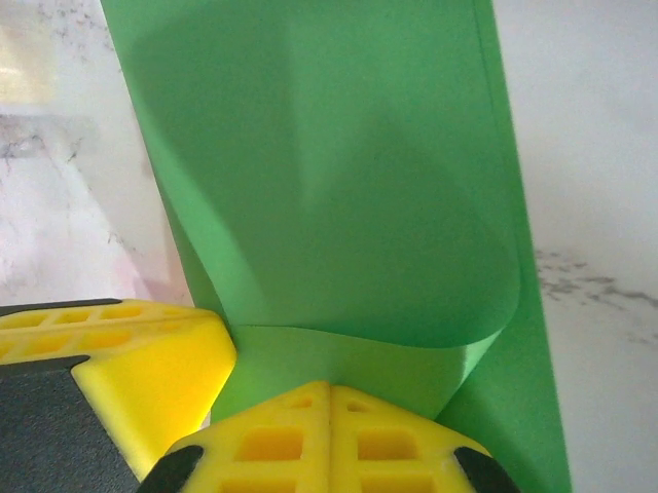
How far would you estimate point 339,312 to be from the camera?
0.086 m

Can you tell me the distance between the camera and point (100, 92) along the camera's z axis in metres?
0.138

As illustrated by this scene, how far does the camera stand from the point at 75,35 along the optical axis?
140 mm

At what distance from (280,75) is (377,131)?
0.027 metres

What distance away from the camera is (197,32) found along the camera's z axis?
0.315 feet

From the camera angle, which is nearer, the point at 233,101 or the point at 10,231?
the point at 233,101

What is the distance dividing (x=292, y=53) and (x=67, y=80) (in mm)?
121

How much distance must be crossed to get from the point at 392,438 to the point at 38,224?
232mm

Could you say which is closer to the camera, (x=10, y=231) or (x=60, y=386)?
(x=60, y=386)

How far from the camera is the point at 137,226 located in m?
0.142

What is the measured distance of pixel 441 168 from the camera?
65mm

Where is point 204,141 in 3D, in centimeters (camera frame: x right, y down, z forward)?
(-3.2, -2.8, 10.4)

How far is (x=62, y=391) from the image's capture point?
0.080 m

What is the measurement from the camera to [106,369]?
0.082 m

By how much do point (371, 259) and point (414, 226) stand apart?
0.45 inches

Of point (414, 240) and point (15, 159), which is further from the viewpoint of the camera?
point (15, 159)

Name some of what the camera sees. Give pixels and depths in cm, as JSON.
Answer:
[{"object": "sheet", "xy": [329, 175], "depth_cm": 8.0}]

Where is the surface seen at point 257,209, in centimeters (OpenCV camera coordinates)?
(-1.7, -1.0, 9.6)
